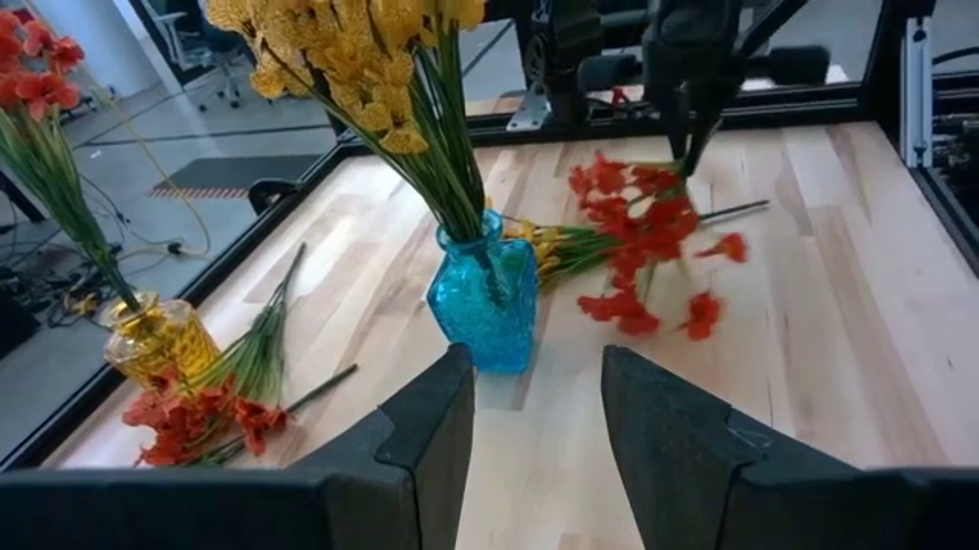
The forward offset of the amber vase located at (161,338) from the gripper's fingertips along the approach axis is 26.7 centimeters.
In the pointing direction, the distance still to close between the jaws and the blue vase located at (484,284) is 22.2 centimeters.
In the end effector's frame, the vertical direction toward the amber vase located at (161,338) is down.
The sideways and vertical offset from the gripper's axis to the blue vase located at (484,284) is 1.8 centimeters left and 6.4 centimeters down.
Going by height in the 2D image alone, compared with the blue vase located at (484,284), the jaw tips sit lower.
